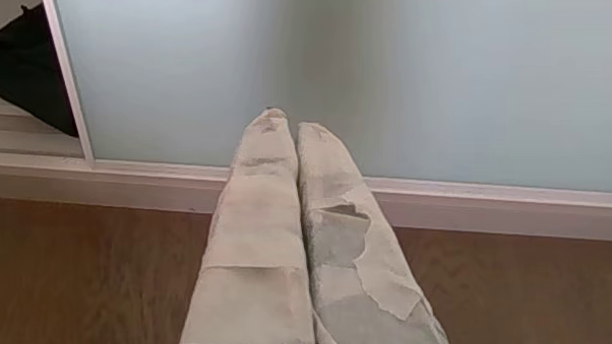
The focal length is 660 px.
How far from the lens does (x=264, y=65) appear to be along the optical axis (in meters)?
0.730

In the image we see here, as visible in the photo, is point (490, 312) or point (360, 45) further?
point (490, 312)

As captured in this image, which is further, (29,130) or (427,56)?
(29,130)

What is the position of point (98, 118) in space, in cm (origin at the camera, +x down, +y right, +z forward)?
(-6.7, -25.9, 79.1)

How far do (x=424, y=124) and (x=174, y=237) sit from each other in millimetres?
362

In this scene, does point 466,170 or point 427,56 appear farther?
point 466,170

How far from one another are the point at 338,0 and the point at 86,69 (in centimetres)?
29.4

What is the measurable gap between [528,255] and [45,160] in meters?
0.684

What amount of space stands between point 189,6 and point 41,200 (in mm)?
409

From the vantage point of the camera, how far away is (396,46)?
71.3 centimetres

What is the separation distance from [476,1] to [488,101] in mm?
145

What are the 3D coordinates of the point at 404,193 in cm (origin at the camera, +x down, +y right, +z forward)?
(2.8, 12.7, 89.2)

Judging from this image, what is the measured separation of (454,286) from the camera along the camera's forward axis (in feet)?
2.990

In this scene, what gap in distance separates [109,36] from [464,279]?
1.856ft

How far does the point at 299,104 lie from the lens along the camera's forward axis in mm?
776

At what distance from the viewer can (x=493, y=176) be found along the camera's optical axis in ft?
2.915

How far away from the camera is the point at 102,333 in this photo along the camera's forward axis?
79.2 centimetres

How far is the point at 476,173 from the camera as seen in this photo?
88.4 cm

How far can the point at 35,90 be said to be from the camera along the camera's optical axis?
836 mm

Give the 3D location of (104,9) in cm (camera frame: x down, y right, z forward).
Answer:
(-17.0, -21.1, 66.4)

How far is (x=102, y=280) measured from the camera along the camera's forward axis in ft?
2.747
